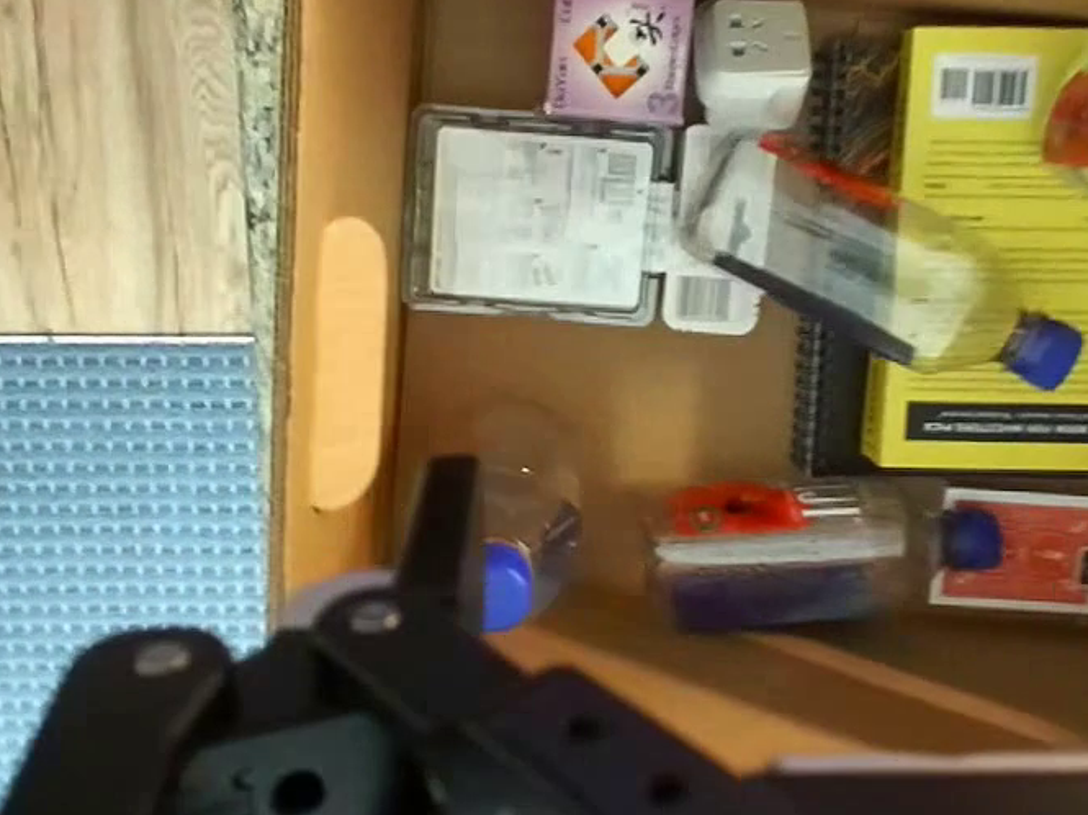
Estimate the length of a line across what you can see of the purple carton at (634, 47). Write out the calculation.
True size ≈ 5.9 cm
Opposite edges: (552, 41), (687, 52)
Size in pixels = √((687 − 552)² + (52 − 41)²) = 135 px
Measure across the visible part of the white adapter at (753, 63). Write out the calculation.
True size ≈ 5.3 cm
Opposite edges: (692, 63), (810, 63)
Size in pixels = 810 − 692 = 118 px
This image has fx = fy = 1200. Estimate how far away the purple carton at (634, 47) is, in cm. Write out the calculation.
Distance from the camera = focal length × true size ÷ size in pixels = 1200 × 5.9 ÷ 135 = 52.4 cm
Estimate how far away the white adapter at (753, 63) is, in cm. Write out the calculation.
Distance from the camera = focal length × true size ÷ size in pixels = 1200 × 5.3 ÷ 118 = 53.9 cm
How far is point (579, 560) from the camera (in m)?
0.643
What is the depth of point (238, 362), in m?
1.513
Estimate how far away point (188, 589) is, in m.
1.585
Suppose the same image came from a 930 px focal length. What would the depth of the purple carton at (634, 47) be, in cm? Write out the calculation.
Distance from the camera = focal length × true size ÷ size in pixels = 930 × 5.9 ÷ 135 = 40.6 cm
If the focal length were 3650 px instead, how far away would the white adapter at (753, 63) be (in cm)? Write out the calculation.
Distance from the camera = focal length × true size ÷ size in pixels = 3650 × 5.3 ÷ 118 = 163.9 cm
